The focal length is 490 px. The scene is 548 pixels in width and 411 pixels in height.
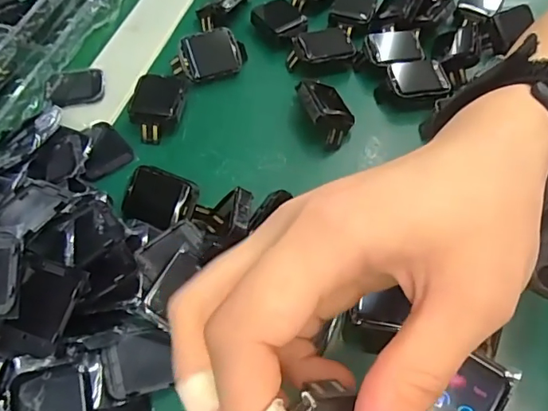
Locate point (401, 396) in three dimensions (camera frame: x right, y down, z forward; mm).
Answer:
(34, 51, 130)

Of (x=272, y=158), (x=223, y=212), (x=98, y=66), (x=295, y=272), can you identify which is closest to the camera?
(x=295, y=272)

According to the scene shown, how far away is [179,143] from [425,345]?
231mm

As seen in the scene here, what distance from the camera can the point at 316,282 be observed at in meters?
0.126

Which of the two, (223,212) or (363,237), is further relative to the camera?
(223,212)

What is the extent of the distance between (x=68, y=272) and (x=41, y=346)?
0.033 meters

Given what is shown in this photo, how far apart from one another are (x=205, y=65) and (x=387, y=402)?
27.3 centimetres

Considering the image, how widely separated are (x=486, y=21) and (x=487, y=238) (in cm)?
29.5

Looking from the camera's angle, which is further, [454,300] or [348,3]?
[348,3]

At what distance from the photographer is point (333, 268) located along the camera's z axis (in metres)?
0.127

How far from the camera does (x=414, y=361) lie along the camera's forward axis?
0.131 meters

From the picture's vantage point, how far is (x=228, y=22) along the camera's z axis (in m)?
0.378

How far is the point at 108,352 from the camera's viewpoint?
0.232m

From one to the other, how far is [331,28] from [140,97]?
152 mm

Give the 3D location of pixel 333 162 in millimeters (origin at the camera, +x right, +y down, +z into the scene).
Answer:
(39, -28, 319)

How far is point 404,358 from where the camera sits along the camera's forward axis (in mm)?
132

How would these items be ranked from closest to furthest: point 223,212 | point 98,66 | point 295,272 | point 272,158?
point 295,272 < point 223,212 < point 272,158 < point 98,66

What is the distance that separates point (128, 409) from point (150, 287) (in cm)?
5.6

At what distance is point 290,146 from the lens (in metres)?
0.326

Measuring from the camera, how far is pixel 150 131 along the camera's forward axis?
0.319 m

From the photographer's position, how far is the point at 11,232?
0.230m

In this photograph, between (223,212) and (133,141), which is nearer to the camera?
(223,212)

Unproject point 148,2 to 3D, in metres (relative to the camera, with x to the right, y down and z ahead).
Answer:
(-0.102, -0.165, 0.407)
